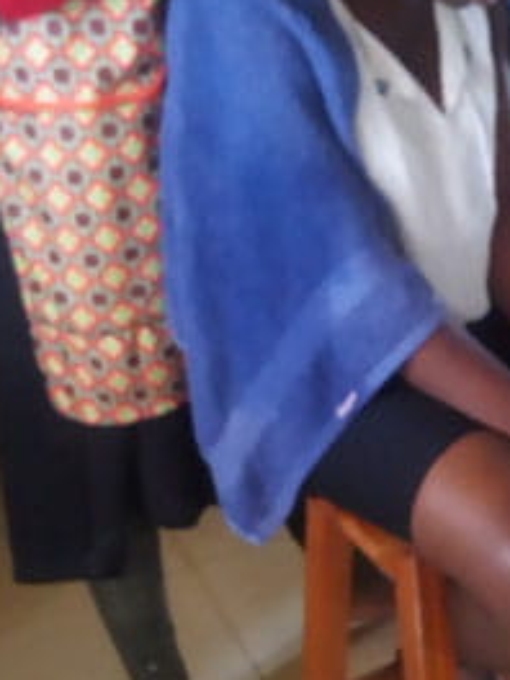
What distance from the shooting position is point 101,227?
123 centimetres

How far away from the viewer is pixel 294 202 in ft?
3.84

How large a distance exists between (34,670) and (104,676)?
9 cm

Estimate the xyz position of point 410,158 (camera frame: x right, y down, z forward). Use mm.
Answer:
(137, -159, 1242)

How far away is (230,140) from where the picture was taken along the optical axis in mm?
1164

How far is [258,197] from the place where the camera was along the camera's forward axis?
118cm

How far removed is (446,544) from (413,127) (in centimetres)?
37

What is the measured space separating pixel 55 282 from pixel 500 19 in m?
0.49

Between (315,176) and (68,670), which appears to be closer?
(315,176)

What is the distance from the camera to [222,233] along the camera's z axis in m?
1.19

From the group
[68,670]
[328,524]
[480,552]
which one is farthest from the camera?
[68,670]

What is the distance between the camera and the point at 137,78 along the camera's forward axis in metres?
1.20

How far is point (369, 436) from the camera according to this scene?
3.95 feet

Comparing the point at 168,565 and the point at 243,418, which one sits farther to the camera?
the point at 168,565

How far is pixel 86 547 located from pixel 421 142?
1.70 ft

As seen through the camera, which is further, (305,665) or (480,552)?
(305,665)

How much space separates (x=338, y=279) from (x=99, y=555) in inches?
16.4

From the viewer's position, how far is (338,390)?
1.22m

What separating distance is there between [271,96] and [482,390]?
1.00ft

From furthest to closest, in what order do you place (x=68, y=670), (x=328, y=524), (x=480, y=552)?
1. (x=68, y=670)
2. (x=328, y=524)
3. (x=480, y=552)

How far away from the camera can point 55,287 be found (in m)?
1.26

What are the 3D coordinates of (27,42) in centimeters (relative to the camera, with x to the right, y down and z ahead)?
(-18, -24, 118)

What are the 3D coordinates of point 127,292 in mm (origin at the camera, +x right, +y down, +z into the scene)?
(-111, -42, 1264)
